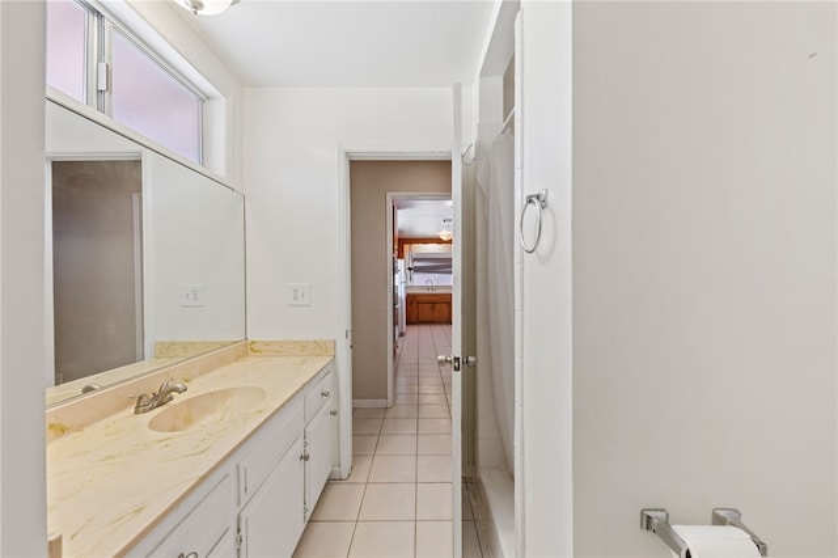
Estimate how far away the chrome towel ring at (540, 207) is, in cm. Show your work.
Edge pixels: (541, 190), (528, 254)
Real span: about 16.7 cm
Apparent span = sqrt((541 - 528)^2 + (254 - 190)^2) = 65 px
Focal length: about 330 px
Distance from the camera = focal length * real span / apparent span = 330 * 16.7 / 65 = 84.8 cm
